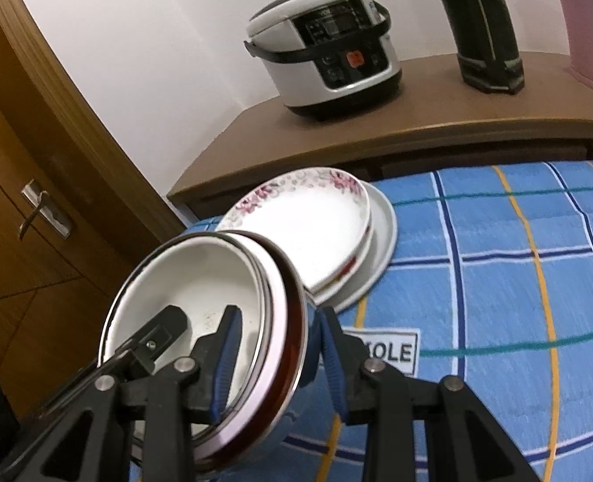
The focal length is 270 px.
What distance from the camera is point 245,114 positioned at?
66.0 centimetres

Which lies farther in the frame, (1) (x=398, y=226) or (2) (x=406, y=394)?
(1) (x=398, y=226)

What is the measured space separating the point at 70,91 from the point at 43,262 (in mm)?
346

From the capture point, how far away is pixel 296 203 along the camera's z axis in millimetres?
312

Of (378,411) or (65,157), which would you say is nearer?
(378,411)

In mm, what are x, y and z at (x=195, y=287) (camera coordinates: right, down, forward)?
(-59, 27, 149)

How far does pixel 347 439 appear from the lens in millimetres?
141

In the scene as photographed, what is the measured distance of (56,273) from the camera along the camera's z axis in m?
0.400

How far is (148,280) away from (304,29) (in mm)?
335

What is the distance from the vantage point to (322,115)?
379 mm

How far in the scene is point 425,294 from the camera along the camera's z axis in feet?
0.628

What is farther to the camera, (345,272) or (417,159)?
(417,159)

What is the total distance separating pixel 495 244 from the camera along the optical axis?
0.611ft

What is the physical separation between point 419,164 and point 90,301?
67.6 centimetres

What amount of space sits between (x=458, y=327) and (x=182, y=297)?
188mm

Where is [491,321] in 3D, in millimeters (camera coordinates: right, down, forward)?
(141, 56, 151)

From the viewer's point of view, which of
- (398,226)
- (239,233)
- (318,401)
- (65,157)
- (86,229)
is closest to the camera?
(239,233)

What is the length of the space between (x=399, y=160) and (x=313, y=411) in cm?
29.1

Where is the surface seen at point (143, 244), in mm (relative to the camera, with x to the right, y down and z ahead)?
(-299, 7, 472)

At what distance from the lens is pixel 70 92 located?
27.3 cm

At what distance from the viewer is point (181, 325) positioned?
14.5 centimetres

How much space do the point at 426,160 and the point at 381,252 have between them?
0.506 feet

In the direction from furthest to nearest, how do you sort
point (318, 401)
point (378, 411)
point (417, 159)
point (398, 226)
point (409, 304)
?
point (417, 159) > point (398, 226) > point (409, 304) > point (318, 401) > point (378, 411)
